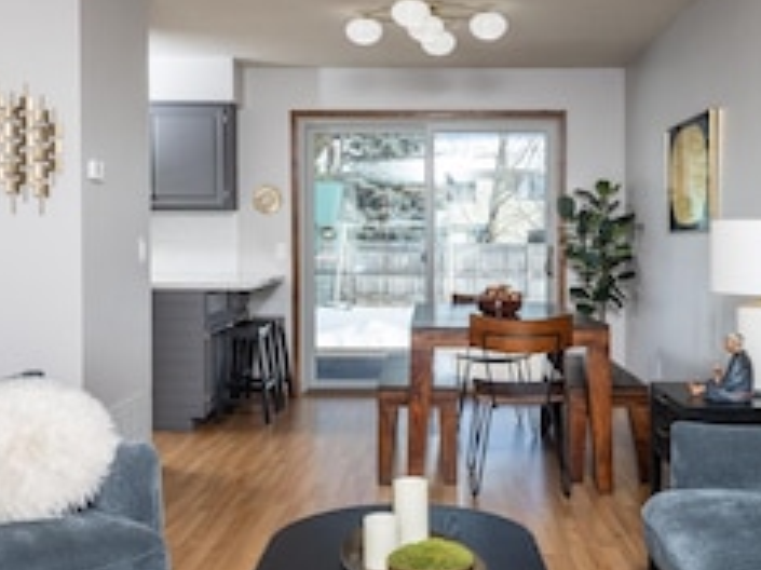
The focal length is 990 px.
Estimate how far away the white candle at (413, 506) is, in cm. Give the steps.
Endpoints: (409, 475), (411, 544)
True span ≈ 15.3 cm
Span in pixels = √((411 - 409)² + (544 - 475)²) = 69 px
Depth = focal length × true span / span in pixels = 990 × 15.3 / 69 = 219.5 cm
